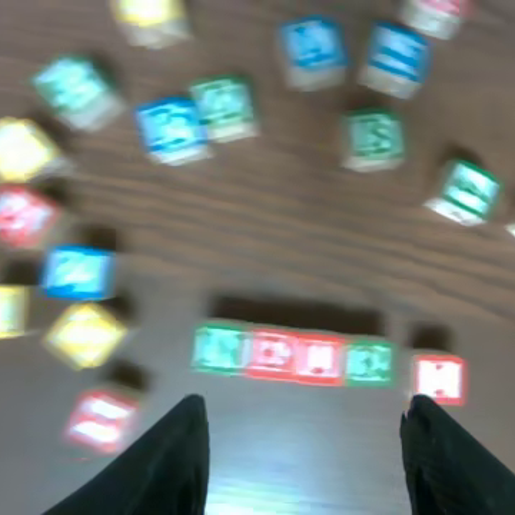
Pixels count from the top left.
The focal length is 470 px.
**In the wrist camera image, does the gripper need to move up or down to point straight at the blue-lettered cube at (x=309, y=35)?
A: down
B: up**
B

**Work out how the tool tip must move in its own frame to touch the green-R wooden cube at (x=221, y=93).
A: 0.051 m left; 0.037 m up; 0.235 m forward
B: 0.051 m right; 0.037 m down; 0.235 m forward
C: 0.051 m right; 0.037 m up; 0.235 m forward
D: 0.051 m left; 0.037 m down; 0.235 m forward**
A

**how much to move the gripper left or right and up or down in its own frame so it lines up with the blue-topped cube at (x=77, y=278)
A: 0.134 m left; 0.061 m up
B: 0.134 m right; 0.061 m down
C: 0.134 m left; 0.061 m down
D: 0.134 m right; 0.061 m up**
C

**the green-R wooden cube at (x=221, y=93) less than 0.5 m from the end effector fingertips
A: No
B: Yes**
B

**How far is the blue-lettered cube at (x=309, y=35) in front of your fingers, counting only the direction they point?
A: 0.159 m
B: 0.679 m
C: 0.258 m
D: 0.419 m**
C

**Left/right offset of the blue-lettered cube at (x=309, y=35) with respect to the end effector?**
0.005 m right

